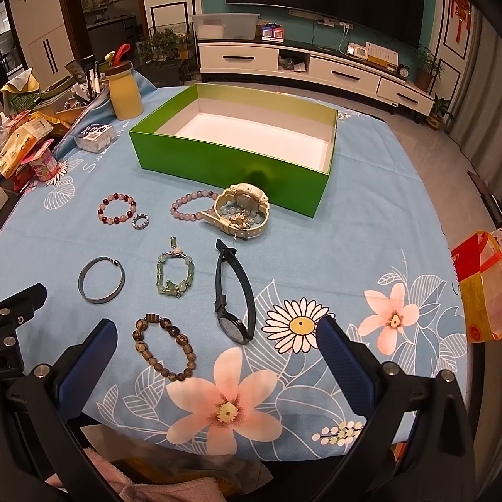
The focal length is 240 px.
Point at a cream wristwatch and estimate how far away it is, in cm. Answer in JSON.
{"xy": [248, 195], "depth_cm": 26.5}
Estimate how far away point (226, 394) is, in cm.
19.0
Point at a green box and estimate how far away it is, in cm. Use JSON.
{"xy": [284, 128], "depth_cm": 39.2}
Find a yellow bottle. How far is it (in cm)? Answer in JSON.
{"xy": [125, 98], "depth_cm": 42.1}
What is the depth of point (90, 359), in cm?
8.0
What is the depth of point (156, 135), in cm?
28.0
